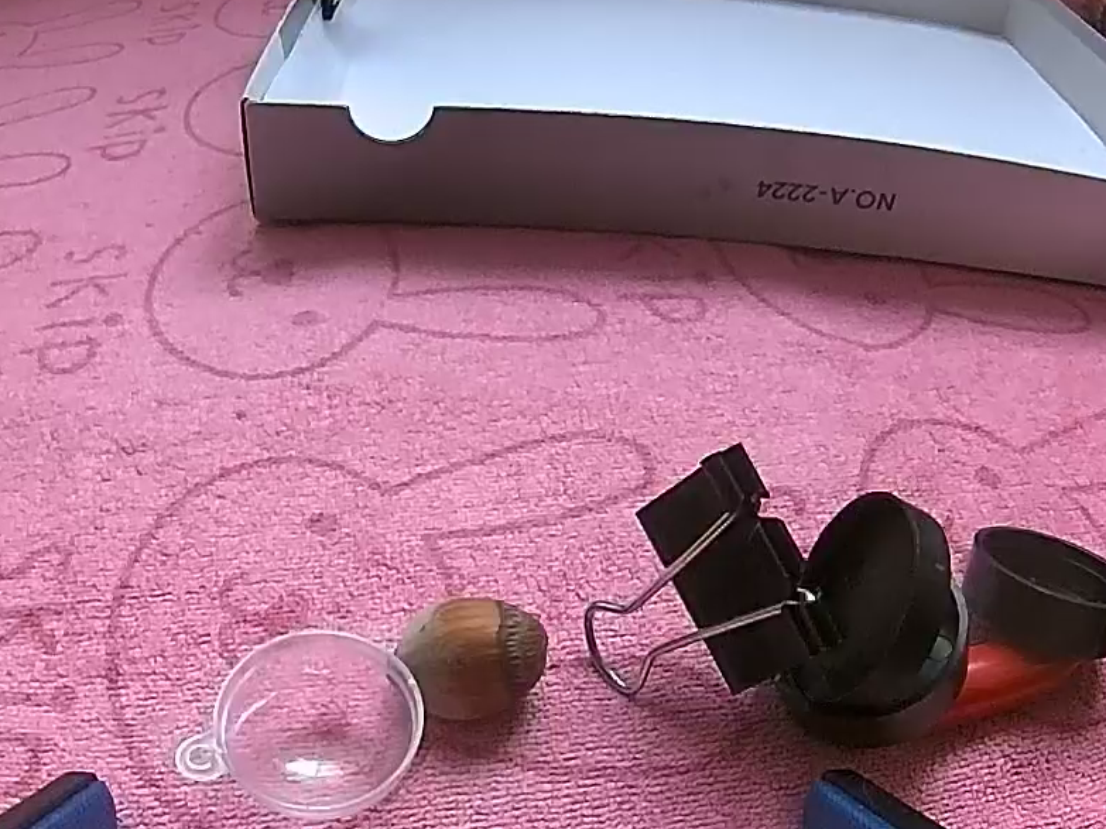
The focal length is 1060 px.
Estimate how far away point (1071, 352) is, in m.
0.240
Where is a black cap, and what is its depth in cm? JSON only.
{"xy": [1047, 591], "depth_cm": 15.9}
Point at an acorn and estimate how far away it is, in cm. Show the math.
Pixel: (475, 654)
Edge pixels: (421, 689), (541, 623)
Apparent span = sqrt((541 - 421)^2 + (689 - 623)^2) = 137 px
Real span ≈ 2.1 cm
Distance from the camera = focal length * real span / apparent span = 1060 * 2.1 / 137 = 16.2 cm
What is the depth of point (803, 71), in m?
0.350
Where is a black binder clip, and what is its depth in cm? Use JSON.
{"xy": [719, 574], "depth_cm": 15.4}
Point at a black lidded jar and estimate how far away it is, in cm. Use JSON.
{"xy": [882, 623], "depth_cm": 14.2}
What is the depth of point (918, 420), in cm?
21.9
